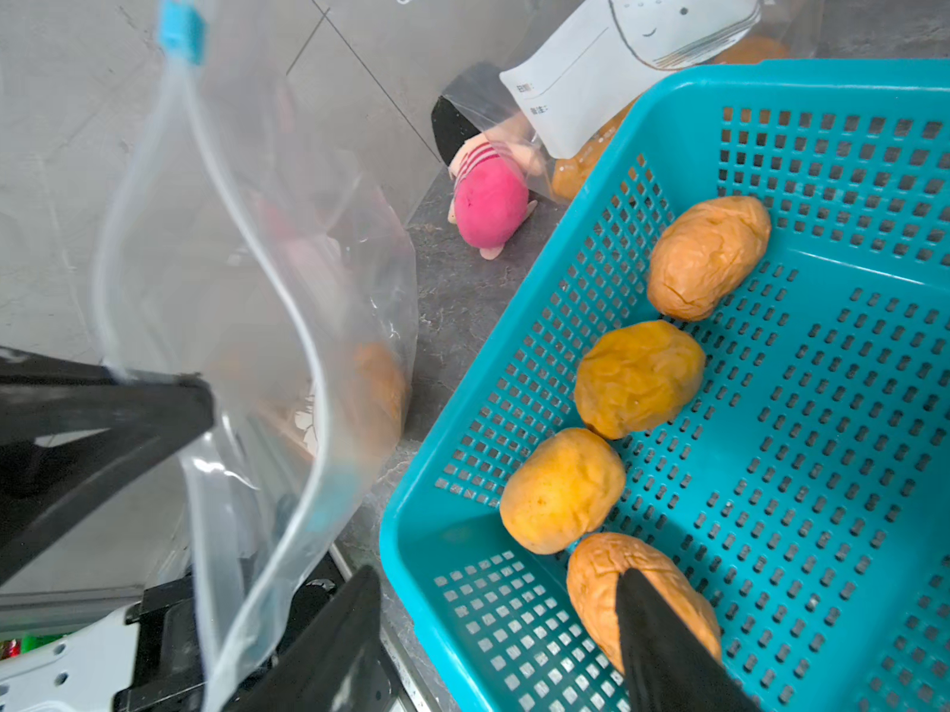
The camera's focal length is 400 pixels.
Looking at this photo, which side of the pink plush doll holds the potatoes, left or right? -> Right.
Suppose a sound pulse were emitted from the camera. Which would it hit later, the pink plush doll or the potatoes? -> The pink plush doll.
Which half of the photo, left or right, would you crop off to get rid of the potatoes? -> Right.
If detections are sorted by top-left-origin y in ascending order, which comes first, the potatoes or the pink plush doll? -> The pink plush doll.
